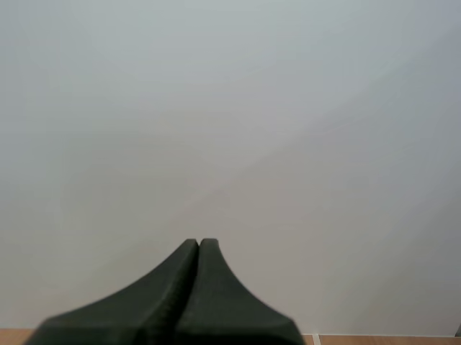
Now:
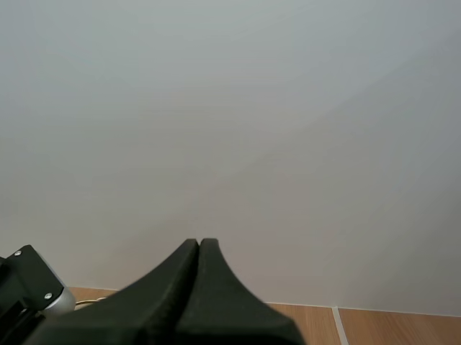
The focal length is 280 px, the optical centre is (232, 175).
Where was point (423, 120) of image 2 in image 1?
[400, 140]
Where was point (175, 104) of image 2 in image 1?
[126, 121]
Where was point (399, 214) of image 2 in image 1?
[376, 237]
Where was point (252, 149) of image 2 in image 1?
[216, 170]
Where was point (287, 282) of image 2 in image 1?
hidden
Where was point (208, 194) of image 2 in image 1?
[169, 219]
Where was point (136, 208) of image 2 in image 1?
[89, 234]
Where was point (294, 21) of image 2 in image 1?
[259, 30]
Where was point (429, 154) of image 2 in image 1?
[406, 175]
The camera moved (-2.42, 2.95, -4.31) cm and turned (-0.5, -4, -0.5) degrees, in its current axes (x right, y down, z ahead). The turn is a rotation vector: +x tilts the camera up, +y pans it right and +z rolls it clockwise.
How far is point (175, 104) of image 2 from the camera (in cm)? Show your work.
Match in image 1: (126, 121)
Lens distortion: small
Corrected for the turn = (126, 121) rotated by (0.5, 4, 0.5) degrees = (148, 119)
Shift in x = 148 - 175 = -27 px
Pixels from centre = 148 - 232 = -84 px
Depth = (focal length * move right - pixels from centre * move ahead) / shift = (280 * (-2.42) - (-84) * (-4.31)) / (-27) = (-677.6 - 362.04) / (-27) = -1039.64 / (-27) = 38.5 cm
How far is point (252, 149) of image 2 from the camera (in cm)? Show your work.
Match in image 1: (216, 170)
Lens distortion: small
Corrected for the turn = (216, 170) rotated by (0.5, 4, 0.5) degrees = (236, 168)
Shift in y = 168 - 149 = 19 px
Pixels from centre = 168 - 175 = -7 px
Depth = (focal length * move down - pixels from centre * move ahead) / shift = (280 * 2.95 - (-7) * (-4.31)) / 19 = (826 - 30.17) / 19 = 795.83 / 19 = 41.9 cm
